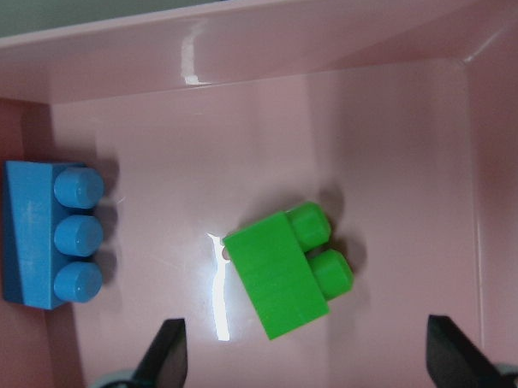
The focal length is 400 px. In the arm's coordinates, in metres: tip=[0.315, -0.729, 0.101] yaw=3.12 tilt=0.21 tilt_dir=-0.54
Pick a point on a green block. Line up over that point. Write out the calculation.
Green block: at (287, 267)
Spot straight below the gripper: (317, 283)
Gap right in the image ~ -0.017 m
Gap up in the image ~ 0.010 m
Image right, in the arm's axes = (cos(yaw), sin(yaw)) = (cos(3.12), sin(3.12)) = (-1.000, 0.022)
Image up, in the arm's axes = (-sin(yaw), cos(yaw)) = (-0.022, -1.000)
Move = gap right * image right + gap up * image up = -0.017 * (-1.000, 0.022) + 0.010 * (-0.022, -1.000) = (0.017, -0.010) m
Goal = tip + move = (0.315, -0.729) + (0.017, -0.010) = (0.332, -0.739) m
Length of the move = sqrt(0.017**2 + (-0.010)**2) = 0.01972 m
Lined up to begin with (within 0.02 m)? 0.01972 < 0.02, so yes
